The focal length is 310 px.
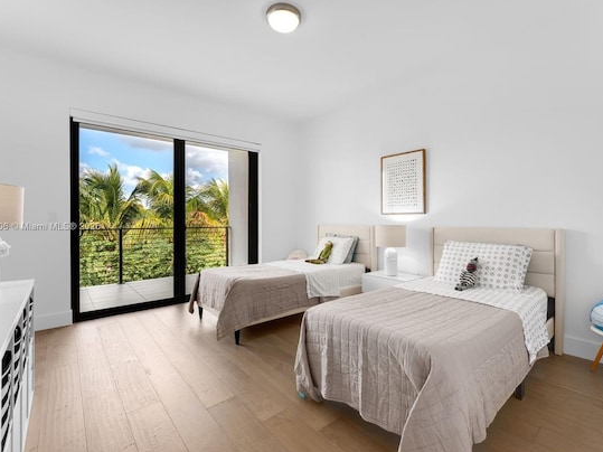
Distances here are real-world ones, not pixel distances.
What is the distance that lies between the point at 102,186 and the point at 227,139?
1683mm

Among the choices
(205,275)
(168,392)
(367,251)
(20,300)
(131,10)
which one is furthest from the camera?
(367,251)

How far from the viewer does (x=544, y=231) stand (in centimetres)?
255

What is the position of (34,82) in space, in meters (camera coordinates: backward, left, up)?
(-3.27, 2.67, 1.44)

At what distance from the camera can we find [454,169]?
3200mm

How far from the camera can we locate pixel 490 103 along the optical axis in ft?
9.59

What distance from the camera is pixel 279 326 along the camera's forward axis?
3417 mm

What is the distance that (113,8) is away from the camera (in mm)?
2533

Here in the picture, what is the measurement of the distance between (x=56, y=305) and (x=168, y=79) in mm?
2766

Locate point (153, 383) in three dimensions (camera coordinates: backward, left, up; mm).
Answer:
(-2235, 1028, -1103)

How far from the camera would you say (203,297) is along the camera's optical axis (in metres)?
3.39

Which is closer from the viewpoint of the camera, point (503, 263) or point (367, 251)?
point (503, 263)

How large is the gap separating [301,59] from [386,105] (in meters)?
1.24

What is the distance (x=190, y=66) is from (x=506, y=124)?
10.6ft

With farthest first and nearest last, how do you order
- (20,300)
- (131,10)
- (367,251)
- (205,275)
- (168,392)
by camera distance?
(367,251), (205,275), (131,10), (168,392), (20,300)

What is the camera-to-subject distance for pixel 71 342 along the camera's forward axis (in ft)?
9.74

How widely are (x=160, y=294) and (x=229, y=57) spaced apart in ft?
10.2

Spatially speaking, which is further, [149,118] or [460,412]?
[149,118]

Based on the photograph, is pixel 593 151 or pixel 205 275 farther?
pixel 205 275

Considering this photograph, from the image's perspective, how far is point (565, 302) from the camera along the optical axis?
8.20 ft

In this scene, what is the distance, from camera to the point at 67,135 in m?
3.43

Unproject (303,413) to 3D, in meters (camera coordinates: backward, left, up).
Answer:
(-1.84, -0.02, -1.11)

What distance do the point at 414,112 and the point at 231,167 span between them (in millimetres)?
2757
